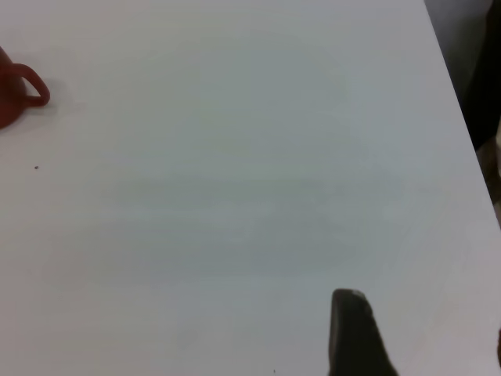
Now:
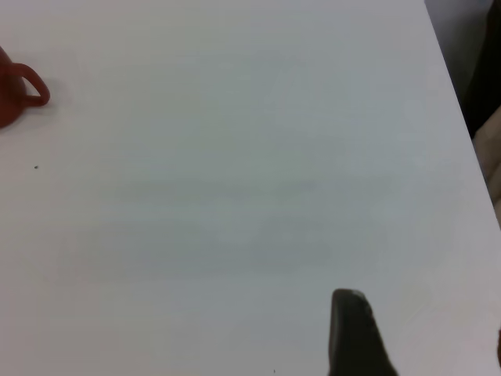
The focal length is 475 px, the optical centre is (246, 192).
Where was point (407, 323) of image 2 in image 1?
[407, 324]
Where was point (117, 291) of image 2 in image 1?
[117, 291]
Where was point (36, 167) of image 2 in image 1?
[36, 167]
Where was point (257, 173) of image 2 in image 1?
[257, 174]
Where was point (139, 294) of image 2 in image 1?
[140, 295]
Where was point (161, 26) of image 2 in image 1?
[161, 26]
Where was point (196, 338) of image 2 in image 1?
[197, 339]
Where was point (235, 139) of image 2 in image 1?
[235, 139]
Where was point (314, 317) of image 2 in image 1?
[314, 318]
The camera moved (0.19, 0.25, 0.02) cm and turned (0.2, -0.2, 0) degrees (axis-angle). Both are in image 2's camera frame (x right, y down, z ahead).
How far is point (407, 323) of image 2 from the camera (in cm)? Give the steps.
Match in image 1: (407, 324)
Lens distortion: small
Without the rotation = (407, 324) rotated by (-0.2, 0.2, 0) degrees = (409, 326)
Shift in y = 326 - 323 = 3 px, too small to triangulate
Estimated depth: about 42.6 cm
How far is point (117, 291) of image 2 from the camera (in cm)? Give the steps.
Match in image 1: (117, 291)
Lens distortion: small
Without the rotation = (117, 291) rotated by (-0.2, 0.2, 0) degrees = (119, 293)
Shift in x = 119 - 117 = 2 px, too small to triangulate
Estimated depth: about 44.6 cm
